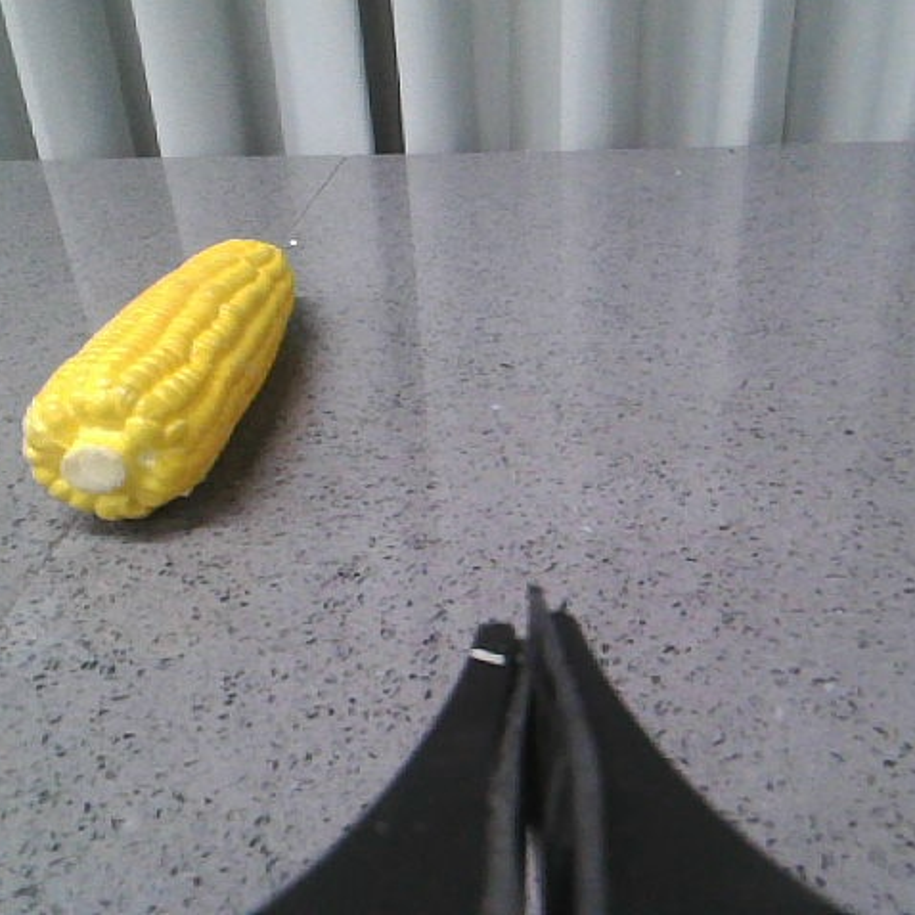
The true width of the corn is 0.05 metres.
